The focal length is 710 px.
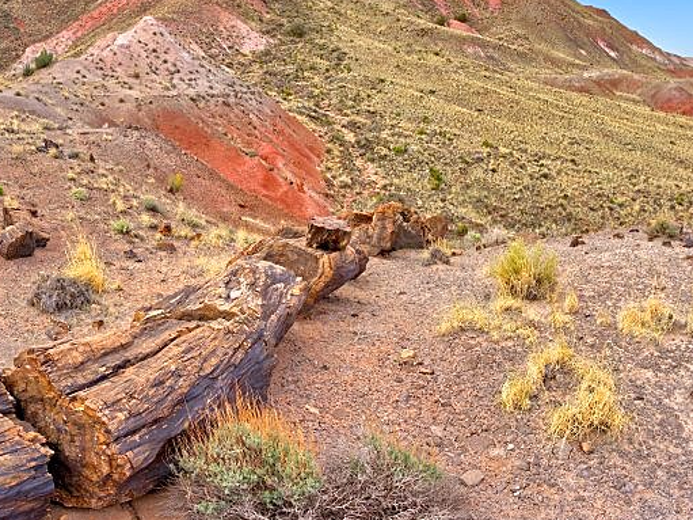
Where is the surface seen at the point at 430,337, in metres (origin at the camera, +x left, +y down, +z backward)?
(-0.94, 0.90, -8.65)

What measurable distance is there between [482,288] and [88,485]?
6.89m

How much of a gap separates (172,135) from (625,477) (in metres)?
19.7

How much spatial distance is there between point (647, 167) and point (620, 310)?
23.3m

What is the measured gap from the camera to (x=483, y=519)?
17.9 ft

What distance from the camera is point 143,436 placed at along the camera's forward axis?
5.13 metres

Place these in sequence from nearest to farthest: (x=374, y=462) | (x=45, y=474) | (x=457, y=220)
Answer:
(x=45, y=474)
(x=374, y=462)
(x=457, y=220)

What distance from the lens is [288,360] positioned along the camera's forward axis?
8006 millimetres

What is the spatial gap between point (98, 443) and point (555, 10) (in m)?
72.7

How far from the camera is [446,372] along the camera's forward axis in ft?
25.3

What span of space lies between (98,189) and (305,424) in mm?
9899

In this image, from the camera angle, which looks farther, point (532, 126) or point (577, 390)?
point (532, 126)

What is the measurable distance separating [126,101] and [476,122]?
672 inches

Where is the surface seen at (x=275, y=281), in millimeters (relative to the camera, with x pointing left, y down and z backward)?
(790, 238, -7874)

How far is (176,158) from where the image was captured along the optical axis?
19951 millimetres

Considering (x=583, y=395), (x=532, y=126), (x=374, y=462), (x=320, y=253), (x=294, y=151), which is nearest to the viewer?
(x=374, y=462)

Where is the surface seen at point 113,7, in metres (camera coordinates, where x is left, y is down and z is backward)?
(16.70, -18.18, -48.99)

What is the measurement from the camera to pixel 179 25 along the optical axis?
41485mm

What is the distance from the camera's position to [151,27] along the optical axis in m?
31.0

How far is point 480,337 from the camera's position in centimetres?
840

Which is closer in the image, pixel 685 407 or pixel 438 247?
pixel 685 407

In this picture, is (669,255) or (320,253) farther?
(669,255)

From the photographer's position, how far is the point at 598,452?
20.6ft
